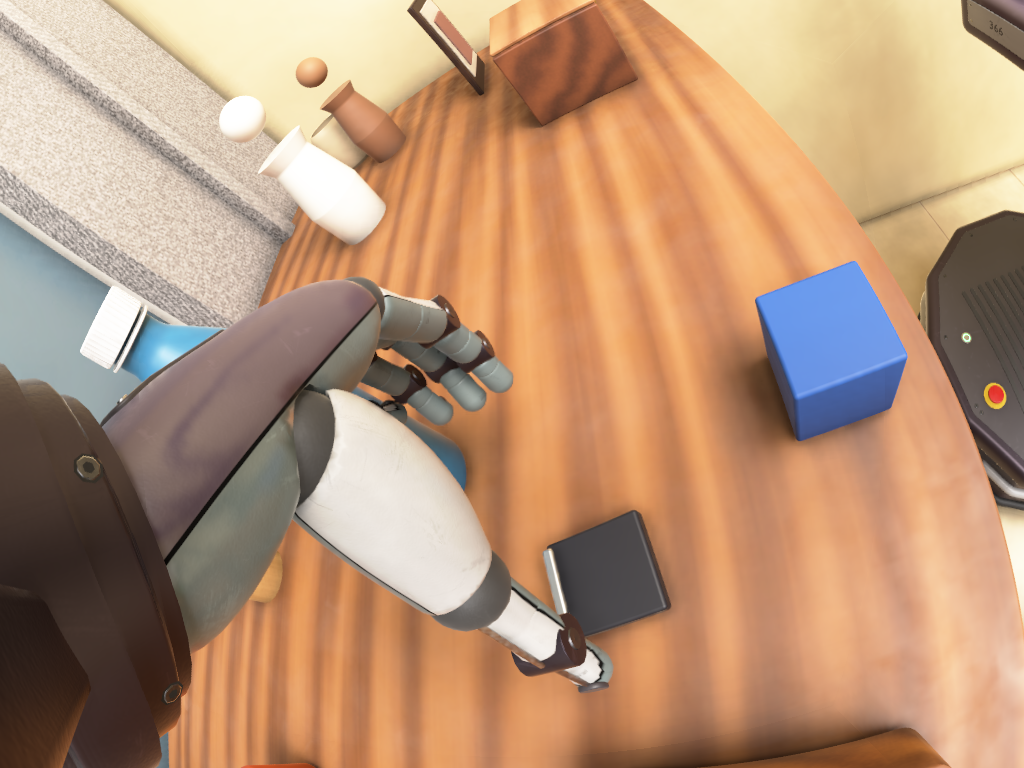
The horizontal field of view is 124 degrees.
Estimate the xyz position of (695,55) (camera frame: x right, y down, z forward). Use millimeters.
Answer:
(176, -314, 355)

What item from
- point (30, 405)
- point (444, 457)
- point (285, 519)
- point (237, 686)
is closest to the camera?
point (30, 405)

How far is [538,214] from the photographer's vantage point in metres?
0.365

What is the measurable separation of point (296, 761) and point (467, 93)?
792 mm

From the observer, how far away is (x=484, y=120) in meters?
0.514

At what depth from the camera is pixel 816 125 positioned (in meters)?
0.791

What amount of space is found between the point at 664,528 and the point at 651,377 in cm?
8.1

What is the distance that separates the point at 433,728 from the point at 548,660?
6.49 inches

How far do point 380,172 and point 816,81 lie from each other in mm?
885

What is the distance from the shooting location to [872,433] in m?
0.168

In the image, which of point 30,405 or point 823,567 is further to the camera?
point 823,567

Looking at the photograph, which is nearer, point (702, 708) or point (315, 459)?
point (315, 459)

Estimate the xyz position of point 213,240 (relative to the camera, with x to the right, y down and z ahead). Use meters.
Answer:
(-0.470, -0.226, 0.622)

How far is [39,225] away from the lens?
0.400 metres

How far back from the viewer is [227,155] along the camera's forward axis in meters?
0.677

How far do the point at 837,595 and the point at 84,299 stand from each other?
84.7 cm

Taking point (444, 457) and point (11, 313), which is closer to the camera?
point (444, 457)

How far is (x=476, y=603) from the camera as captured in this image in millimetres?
98

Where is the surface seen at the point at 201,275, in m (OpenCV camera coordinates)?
(-0.462, -0.162, 0.590)

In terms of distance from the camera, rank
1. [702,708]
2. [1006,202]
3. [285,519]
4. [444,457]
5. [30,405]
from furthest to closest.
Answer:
1. [1006,202]
2. [444,457]
3. [702,708]
4. [285,519]
5. [30,405]

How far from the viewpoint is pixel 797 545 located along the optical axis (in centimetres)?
16.9

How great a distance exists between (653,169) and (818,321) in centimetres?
20.9

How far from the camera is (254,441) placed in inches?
2.55
